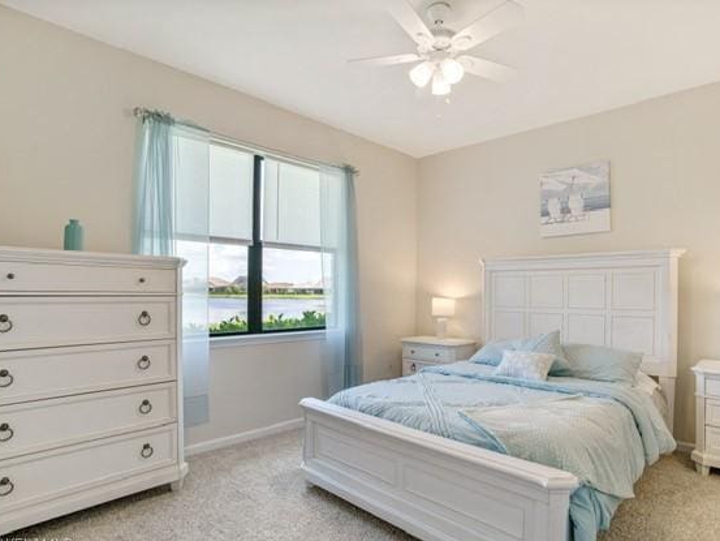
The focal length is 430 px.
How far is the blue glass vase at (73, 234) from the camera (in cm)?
234.2
